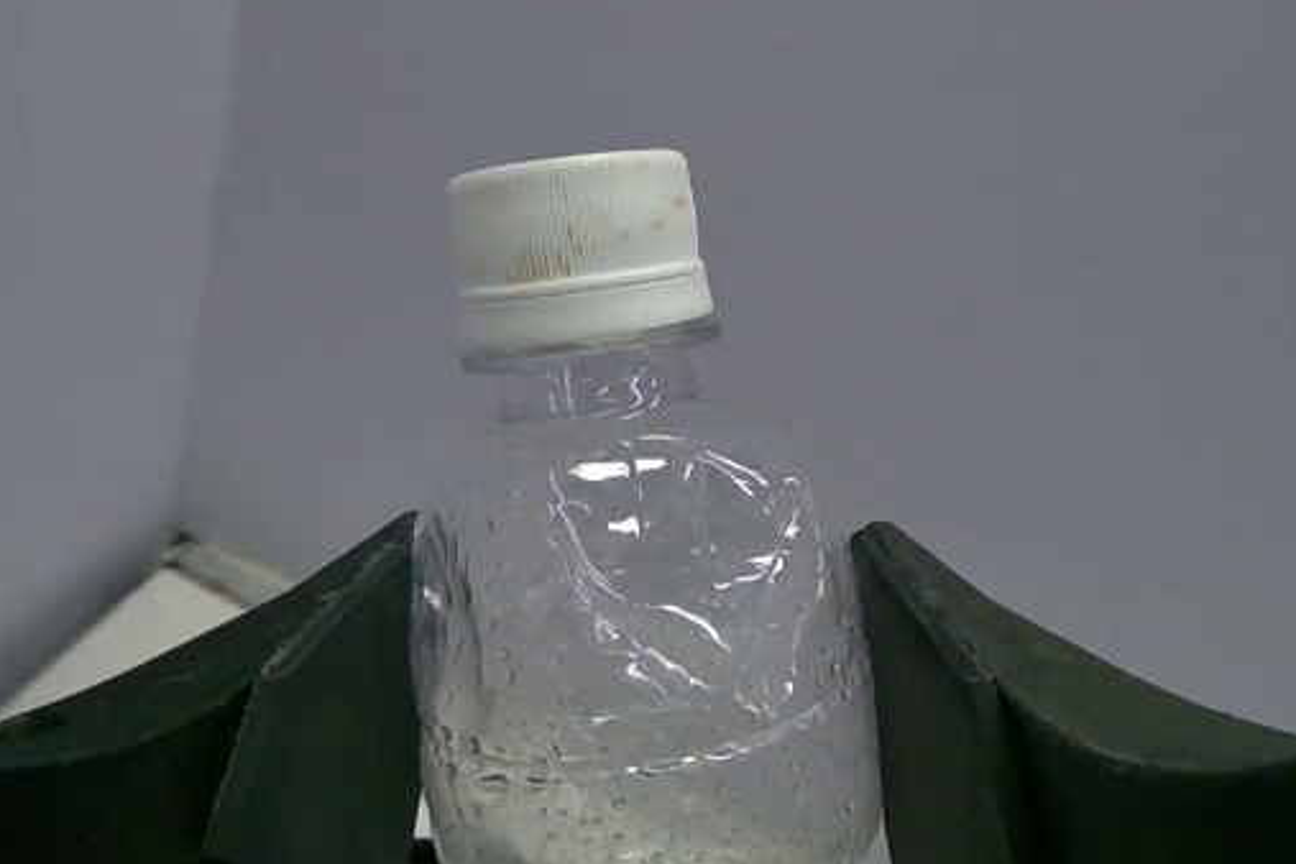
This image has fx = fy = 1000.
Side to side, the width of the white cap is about 2.7 centimetres.
